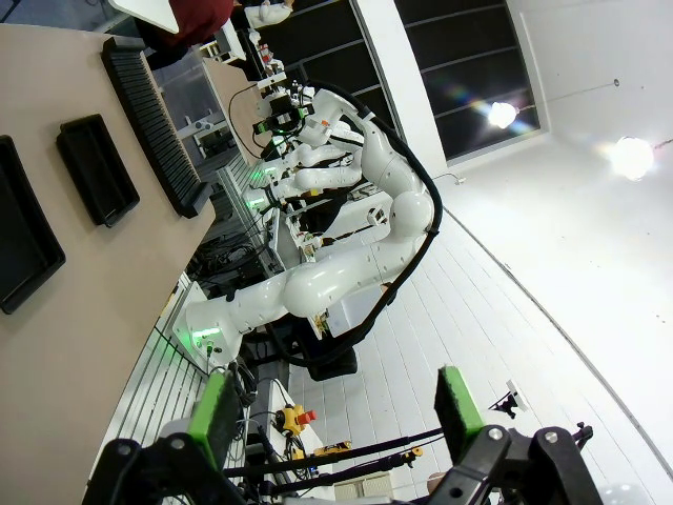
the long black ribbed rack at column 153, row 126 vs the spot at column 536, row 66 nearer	The long black ribbed rack at column 153, row 126.
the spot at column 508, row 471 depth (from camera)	0.09 m.
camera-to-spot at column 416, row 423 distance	2.21 m.
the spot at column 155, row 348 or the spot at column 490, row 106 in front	The spot at column 155, row 348.
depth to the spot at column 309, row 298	0.92 m.
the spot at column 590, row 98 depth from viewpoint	3.42 m.
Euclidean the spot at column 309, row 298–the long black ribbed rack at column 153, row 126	0.57 m.
